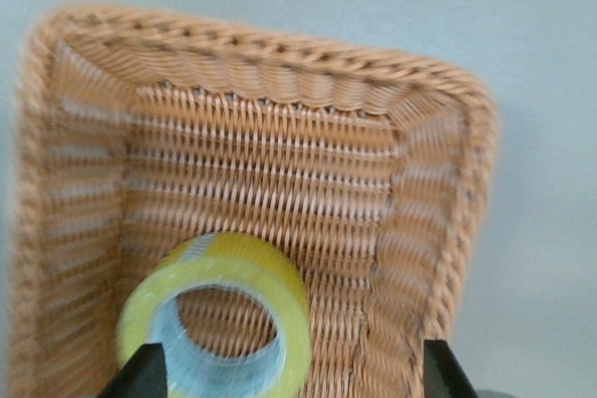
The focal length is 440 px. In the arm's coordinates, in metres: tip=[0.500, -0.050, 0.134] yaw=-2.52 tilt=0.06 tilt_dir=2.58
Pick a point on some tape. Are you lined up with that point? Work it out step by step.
Tape: at (215, 328)
Going straight down, the gripper lands at: (301, 244)
Gap right in the image ≈ -0.061 m
Gap up in the image ≈ -0.060 m
Image right, in the arm's axes = (cos(yaw), sin(yaw)) = (cos(-2.52), sin(-2.52)) = (-0.813, -0.582)
Image up, in the arm's axes = (-sin(yaw), cos(yaw)) = (0.582, -0.813)
Move = gap right · image right + gap up · image up = -0.061 · (-0.813, -0.582) + (-0.060) · (0.582, -0.813) = (0.015, 0.084) m
Goal = tip + move = (0.500, -0.050) + (0.015, 0.084) = (0.515, 0.034) m
Length of the move = √(0.015² + 0.084²) = 0.085 m
Lined up (within 0.02 m)? 0.085 ≥ 0.02, so no
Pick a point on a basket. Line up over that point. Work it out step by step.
Basket: at (265, 85)
Going straight down, the gripper lands at: (301, 244)
Gap right in the image ≈ -0.019 m
Gap up in the image ≈ 0.102 m
Image right, in the arm's axes = (cos(yaw), sin(yaw)) = (cos(-2.52), sin(-2.52)) = (-0.813, -0.582)
Image up, in the arm's axes = (-sin(yaw), cos(yaw)) = (0.582, -0.813)
Move = gap right · image right + gap up · image up = -0.019 · (-0.813, -0.582) + 0.102 · (0.582, -0.813) = (0.075, -0.072) m
Goal = tip + move = (0.500, -0.050) + (0.075, -0.072) = (0.575, -0.122) m
Length of the move = √(0.075² + (-0.072)²) = 0.104 m
Already lined up (within 0.02 m)? 0.104 ≥ 0.02, so no
